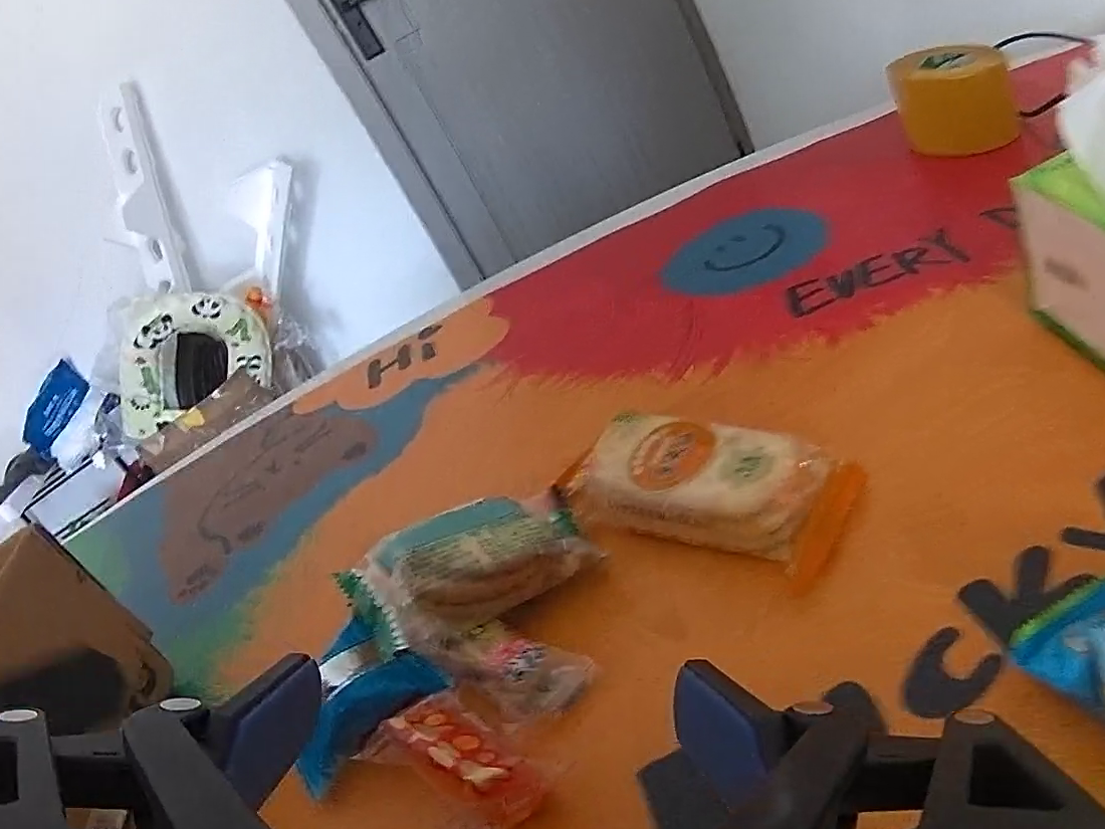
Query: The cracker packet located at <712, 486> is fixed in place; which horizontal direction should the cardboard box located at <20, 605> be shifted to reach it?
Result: Right
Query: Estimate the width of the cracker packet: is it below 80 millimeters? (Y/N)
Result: Y
